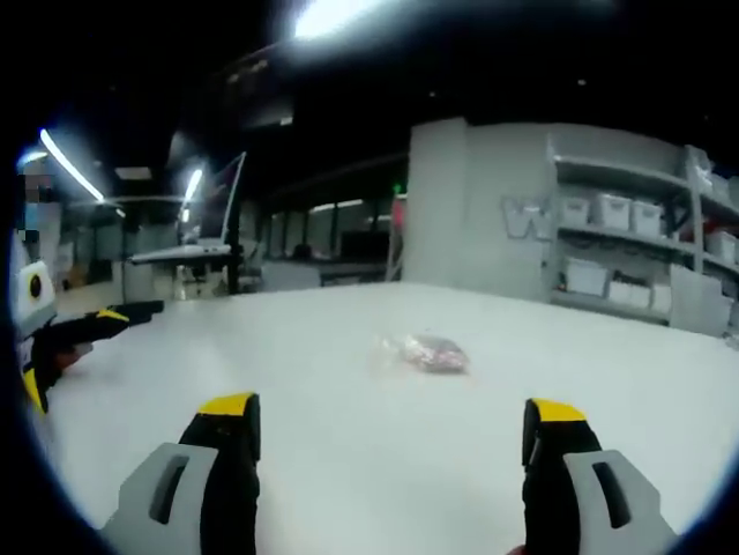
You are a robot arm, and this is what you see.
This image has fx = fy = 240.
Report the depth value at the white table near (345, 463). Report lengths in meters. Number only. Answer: 0.14
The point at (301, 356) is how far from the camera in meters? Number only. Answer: 0.30
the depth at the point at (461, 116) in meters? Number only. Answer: 2.54
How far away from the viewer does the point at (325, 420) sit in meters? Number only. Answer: 0.18
